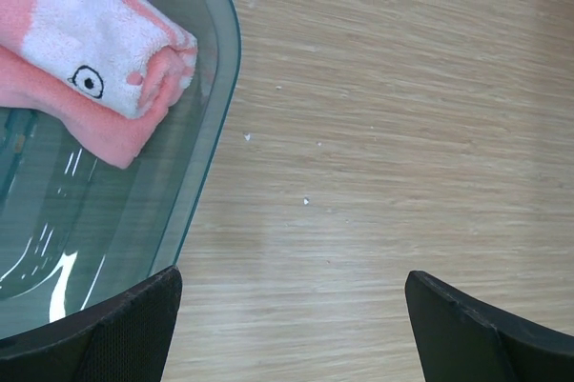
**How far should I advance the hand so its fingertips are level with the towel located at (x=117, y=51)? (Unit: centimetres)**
14.6 cm.

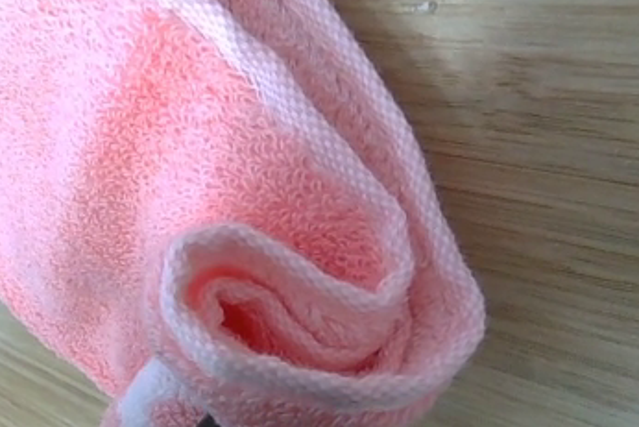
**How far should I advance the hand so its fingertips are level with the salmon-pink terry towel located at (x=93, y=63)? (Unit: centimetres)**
3.9 cm.

